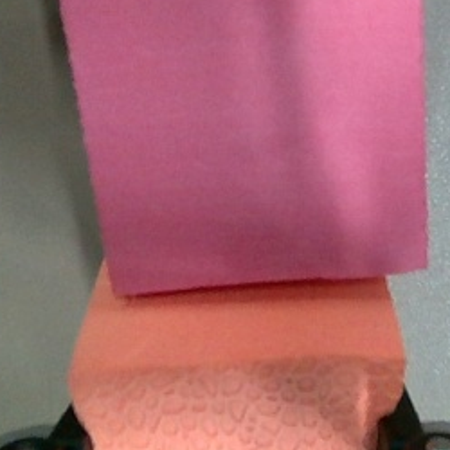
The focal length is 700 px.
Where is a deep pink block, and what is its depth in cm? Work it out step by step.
Position in the image: (247, 78)
Endpoints: (84, 135), (424, 97)
Size in pixels = sqrt((424 - 84)^2 + (135 - 97)^2) = 342 px
Real size: about 5.8 cm
Distance = focal length * real size / size in pixels = 700 * 5.8 / 342 = 11.9 cm
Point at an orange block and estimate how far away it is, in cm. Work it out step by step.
Position in the image: (231, 407)
Endpoints: (78, 411), (377, 422)
Size in pixels = sqrt((377 - 78)^2 + (422 - 411)^2) = 299 px
Real size: about 5.2 cm
Distance = focal length * real size / size in pixels = 700 * 5.2 / 299 = 12.2 cm
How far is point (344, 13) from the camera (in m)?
0.113
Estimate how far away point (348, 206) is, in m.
0.122
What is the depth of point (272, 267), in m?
0.125
